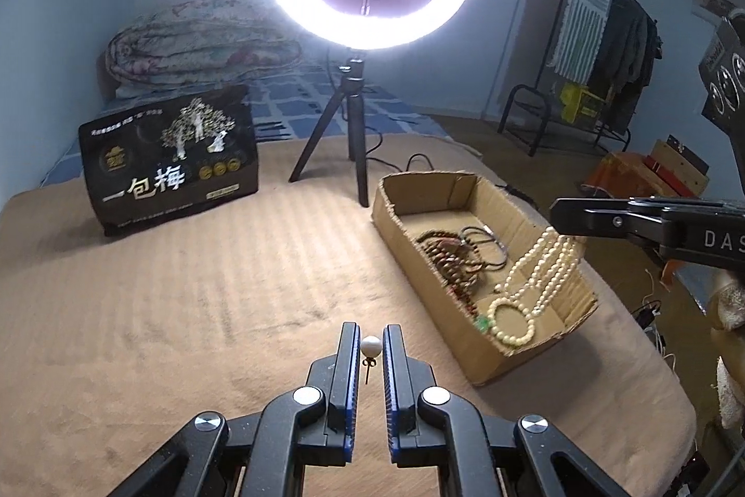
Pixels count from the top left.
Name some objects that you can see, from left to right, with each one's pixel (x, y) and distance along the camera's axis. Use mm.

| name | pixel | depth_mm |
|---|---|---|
| black package | [149, 165] | 314 |
| black tripod | [351, 87] | 390 |
| cardboard box | [407, 205] | 432 |
| pearl bracelet | [510, 341] | 294 |

